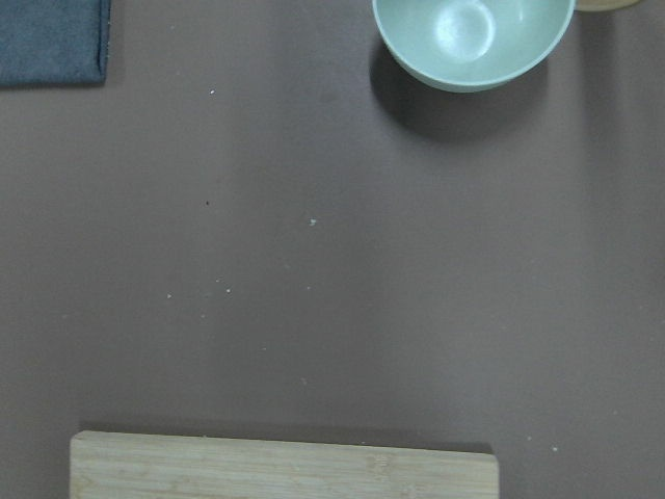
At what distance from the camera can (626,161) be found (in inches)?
14.14

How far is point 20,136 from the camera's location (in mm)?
421

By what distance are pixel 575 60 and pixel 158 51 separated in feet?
1.107

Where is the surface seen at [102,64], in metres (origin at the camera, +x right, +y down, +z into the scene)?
(-0.198, -0.157, 0.410)

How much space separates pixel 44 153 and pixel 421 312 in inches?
13.75

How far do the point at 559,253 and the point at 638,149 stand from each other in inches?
3.82

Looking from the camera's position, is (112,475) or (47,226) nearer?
(112,475)

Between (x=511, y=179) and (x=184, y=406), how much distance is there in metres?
0.318

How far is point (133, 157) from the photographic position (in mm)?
408

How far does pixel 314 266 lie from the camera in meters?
0.385

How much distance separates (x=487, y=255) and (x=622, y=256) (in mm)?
97

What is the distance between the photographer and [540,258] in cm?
36.3

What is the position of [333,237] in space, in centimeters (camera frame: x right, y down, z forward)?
(-0.1, -0.8, 38.4)

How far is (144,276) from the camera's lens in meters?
0.402

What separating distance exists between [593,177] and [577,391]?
0.161m

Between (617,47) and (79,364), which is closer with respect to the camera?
(617,47)

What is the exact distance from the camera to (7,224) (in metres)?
0.419

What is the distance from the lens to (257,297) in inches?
15.34

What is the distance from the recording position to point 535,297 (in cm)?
36.3

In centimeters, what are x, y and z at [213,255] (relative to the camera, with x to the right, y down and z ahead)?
(-9.9, 0.6, 39.6)

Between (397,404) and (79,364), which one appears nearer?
(397,404)
